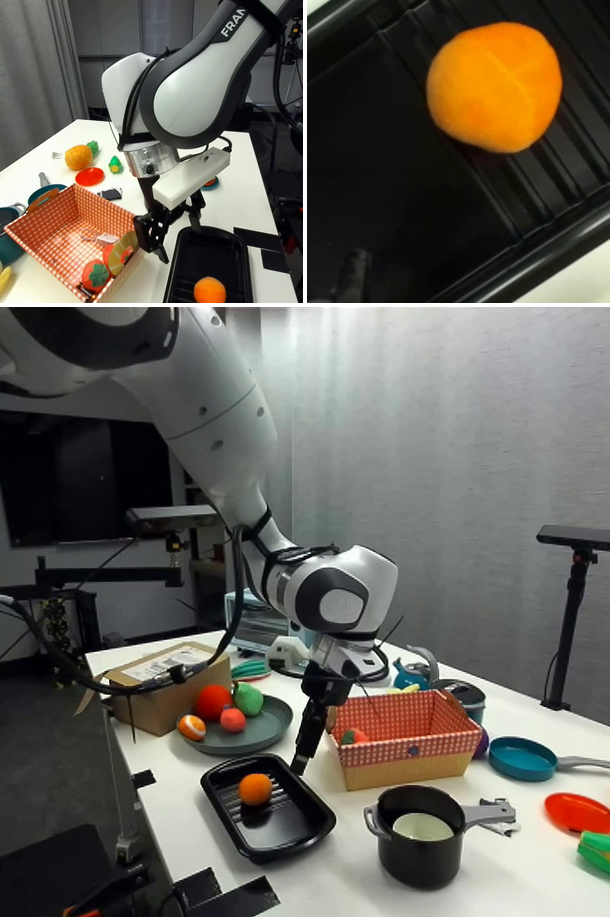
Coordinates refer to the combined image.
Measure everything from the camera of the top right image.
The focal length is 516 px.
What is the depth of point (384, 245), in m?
0.249
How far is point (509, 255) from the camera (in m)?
0.243
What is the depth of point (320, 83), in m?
0.252
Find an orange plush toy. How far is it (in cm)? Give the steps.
Location: (496, 88)
Endpoints: (431, 62), (559, 105)
Size in the image = sqrt((559 - 431)^2 + (105 - 62)^2) = 135 px
Physical size ≈ 5.6 cm
Depth = focal length * physical size / size in the image = 516 * 5.6 / 135 = 21.4 cm
